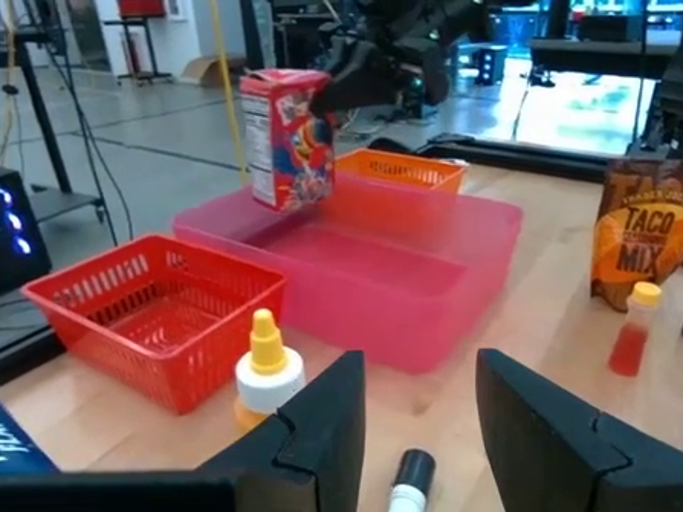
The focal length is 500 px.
> A hand reaching in from which edge of the photo is more likely to knock the taco mix packet @ (654,188), left or right?
right
> If a depth map placed the yellow-capped bottle @ (271,379) at the distance where the taco mix packet @ (654,188) really is, would the mapped distance for the yellow-capped bottle @ (271,379) be too high or too low?
too high
> To avoid crossing, the arm entering from the image's right edge should take which object, the yellow-capped bottle @ (271,379) or the taco mix packet @ (654,188)?
the taco mix packet
> After exchanging the positions of the yellow-capped bottle @ (271,379) and the taco mix packet @ (654,188), would the camera see the taco mix packet @ (654,188) as the nearer of the two?
yes
> If the hand sits mid-frame, which side of it, left or right, has less room to spare because of the red basket @ (148,307)?
left
> To get the red basket @ (148,307) out of the picture by the longest sideways route, do I slide it right or left?
right
